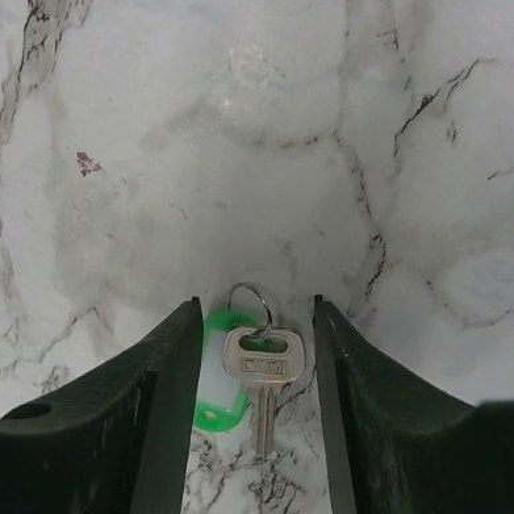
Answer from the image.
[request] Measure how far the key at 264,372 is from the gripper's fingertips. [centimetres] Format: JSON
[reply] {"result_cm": 2.5}
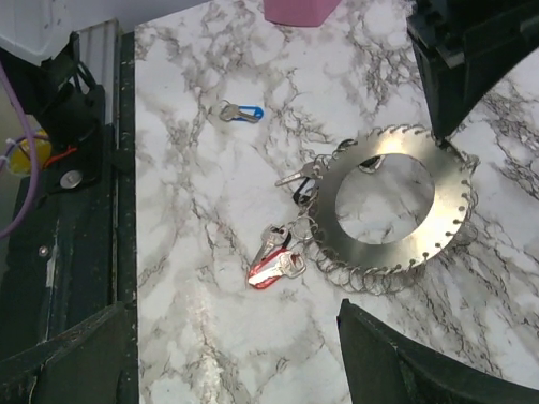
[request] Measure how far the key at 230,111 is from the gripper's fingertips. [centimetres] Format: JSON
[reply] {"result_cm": 42.0}
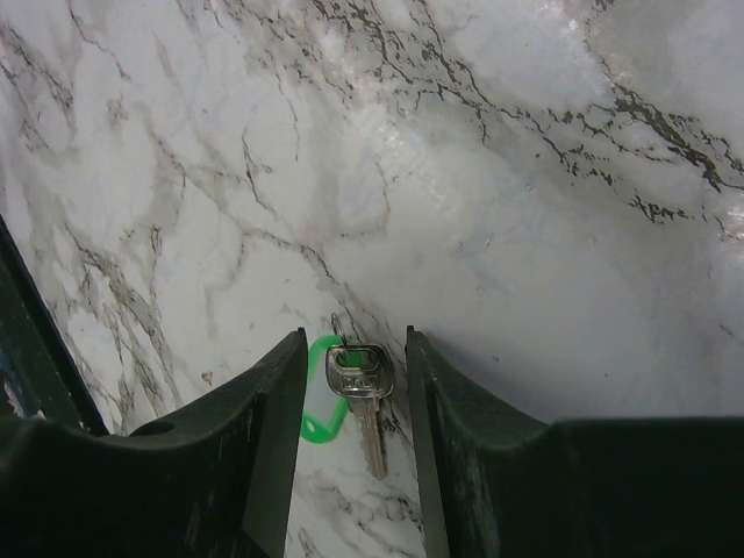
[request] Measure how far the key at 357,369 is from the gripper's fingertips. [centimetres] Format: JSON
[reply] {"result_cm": 1.6}
